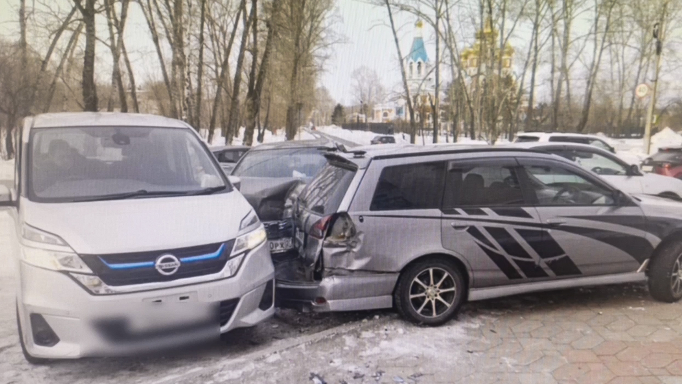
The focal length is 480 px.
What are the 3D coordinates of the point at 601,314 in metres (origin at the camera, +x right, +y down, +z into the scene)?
(2.37, 1.11, 4.38)

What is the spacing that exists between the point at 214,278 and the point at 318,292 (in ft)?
3.02

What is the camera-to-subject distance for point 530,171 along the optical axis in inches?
174

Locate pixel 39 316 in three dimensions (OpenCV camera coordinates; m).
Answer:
(-1.89, 0.78, 3.01)

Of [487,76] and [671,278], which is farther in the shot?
[487,76]

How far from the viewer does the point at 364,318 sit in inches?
170

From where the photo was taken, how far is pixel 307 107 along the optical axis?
2991 centimetres

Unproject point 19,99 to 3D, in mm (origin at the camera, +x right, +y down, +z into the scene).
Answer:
(-9355, -2694, 14000)

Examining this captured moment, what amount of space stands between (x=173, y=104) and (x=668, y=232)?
15991 millimetres

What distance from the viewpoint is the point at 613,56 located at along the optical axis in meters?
27.3

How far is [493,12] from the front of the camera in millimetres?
25297

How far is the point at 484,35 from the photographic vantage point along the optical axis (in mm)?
25969

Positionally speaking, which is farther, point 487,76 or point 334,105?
point 334,105

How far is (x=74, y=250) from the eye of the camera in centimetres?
305

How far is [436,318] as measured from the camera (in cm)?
411

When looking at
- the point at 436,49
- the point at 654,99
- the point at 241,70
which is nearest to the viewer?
the point at 654,99

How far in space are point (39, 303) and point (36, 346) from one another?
0.97ft

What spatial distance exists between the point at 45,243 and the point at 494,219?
3.42 metres

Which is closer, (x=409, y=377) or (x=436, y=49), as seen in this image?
(x=409, y=377)

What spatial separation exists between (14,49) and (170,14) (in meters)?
5.24

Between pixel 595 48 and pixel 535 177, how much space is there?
2741 centimetres

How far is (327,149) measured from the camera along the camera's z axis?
7.69m

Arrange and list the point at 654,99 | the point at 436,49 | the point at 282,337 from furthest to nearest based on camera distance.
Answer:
the point at 436,49, the point at 654,99, the point at 282,337
